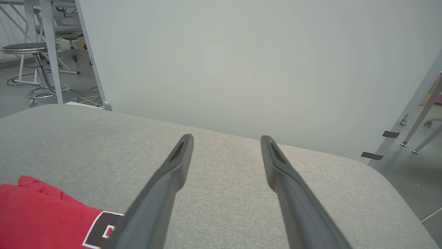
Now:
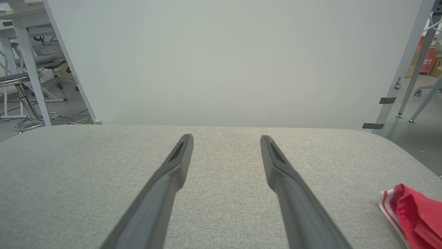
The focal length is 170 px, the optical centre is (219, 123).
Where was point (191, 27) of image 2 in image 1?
[210, 30]
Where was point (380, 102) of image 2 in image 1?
[383, 135]
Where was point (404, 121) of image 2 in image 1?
[407, 151]
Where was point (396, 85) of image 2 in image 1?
[402, 122]
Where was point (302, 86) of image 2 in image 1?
[309, 106]
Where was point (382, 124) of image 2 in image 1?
[381, 156]
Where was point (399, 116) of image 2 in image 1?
[403, 145]
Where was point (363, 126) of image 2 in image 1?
[362, 155]
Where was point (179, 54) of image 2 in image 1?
[194, 55]
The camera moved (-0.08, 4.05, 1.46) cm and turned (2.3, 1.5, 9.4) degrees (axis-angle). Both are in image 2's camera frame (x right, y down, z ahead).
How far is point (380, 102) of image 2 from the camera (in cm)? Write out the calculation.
Same point in image 1: (383, 135)
Lens distortion: too large to triangulate
Depth ≈ 52.5 cm
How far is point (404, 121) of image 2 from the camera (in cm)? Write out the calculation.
Same point in image 1: (407, 151)
Lens distortion: too large to triangulate
Depth ≈ 126.2 cm
